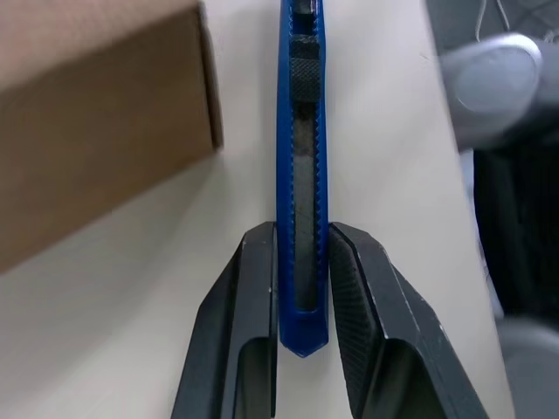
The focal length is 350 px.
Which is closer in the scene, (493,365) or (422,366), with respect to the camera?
(422,366)

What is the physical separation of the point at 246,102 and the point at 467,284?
0.089 metres

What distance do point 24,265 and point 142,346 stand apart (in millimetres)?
41

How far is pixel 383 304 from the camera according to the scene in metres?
0.062

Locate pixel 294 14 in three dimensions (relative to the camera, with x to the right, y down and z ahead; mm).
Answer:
(5, -64, 111)

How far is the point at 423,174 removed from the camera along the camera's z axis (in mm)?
113

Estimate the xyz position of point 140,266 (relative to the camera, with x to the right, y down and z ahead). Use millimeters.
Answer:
(-39, 15, 96)

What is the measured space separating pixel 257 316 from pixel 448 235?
0.076 metres

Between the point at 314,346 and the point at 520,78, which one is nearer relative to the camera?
the point at 314,346

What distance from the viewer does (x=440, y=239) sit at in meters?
0.108

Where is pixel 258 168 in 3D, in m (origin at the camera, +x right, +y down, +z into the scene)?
(-0.006, -0.013, 0.103)

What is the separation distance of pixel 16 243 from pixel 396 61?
0.129 meters

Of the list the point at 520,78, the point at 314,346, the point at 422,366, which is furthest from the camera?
the point at 520,78

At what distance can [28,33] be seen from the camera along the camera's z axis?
0.051 m

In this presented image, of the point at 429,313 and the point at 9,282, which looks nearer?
the point at 429,313

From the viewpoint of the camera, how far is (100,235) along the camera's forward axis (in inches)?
3.85

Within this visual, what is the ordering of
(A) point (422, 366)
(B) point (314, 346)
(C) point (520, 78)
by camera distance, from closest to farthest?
(A) point (422, 366)
(B) point (314, 346)
(C) point (520, 78)

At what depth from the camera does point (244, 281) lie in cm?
6.7

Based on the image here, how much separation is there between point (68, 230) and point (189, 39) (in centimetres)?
6.7

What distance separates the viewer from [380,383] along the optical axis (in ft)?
0.202

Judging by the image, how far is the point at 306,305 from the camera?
0.092 metres

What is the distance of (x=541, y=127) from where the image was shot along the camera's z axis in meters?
0.264
